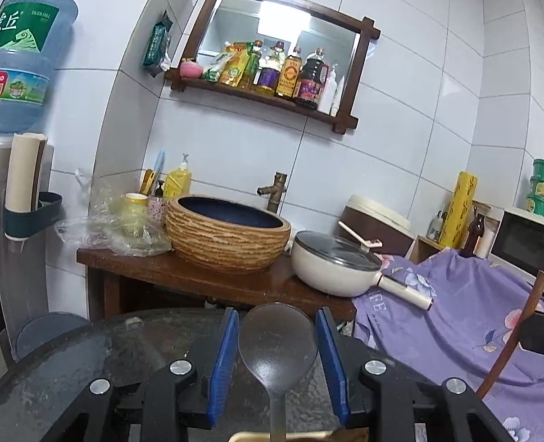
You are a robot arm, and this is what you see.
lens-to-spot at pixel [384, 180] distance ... 114 centimetres
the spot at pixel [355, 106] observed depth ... 106 centimetres
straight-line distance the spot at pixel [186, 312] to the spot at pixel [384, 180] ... 99 centimetres
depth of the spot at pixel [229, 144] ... 103 centimetres
